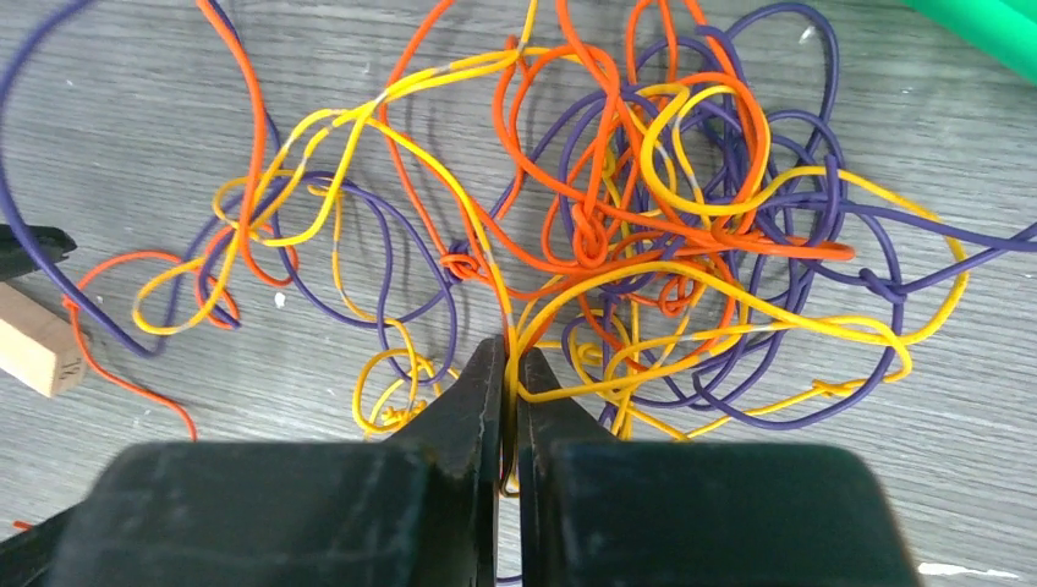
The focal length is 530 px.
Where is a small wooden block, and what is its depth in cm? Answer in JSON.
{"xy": [40, 357], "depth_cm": 19.9}
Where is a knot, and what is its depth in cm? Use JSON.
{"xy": [876, 284], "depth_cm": 12.8}
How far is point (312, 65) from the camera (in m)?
0.152
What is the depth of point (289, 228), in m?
0.172
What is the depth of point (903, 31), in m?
0.119
